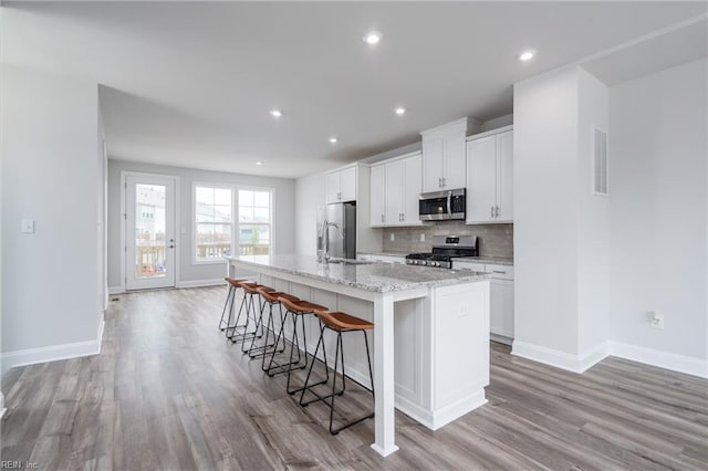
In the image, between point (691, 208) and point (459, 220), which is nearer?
point (691, 208)

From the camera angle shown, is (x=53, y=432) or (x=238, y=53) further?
(x=238, y=53)

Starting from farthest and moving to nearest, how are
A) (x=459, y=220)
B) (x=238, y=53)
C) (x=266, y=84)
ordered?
(x=459, y=220)
(x=266, y=84)
(x=238, y=53)

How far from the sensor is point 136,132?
15.5 feet

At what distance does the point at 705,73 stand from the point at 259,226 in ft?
24.7

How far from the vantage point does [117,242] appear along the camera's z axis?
6.52m

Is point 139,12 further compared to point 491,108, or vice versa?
point 491,108

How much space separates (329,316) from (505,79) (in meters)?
2.69

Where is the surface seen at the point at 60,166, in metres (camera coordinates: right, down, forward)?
(-2.65, -0.62, 3.11)

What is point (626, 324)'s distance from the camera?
316 cm

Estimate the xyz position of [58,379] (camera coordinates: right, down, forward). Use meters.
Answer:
(-2.29, 1.12, 2.67)

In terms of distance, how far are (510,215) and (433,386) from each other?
93.2 inches

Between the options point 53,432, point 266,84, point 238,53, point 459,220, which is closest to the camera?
point 53,432

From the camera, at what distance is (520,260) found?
10.6 feet

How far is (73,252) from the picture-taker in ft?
10.4

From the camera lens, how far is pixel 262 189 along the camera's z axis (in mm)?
8250

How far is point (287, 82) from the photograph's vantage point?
10.7ft

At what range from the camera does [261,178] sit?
822 centimetres

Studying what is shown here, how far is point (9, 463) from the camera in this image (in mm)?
1693

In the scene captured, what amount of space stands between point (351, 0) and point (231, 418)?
105 inches

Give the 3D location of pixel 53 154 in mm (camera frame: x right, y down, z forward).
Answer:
(-2684, -727, 3088)

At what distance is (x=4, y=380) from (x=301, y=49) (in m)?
3.39

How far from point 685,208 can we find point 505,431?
2.44 m
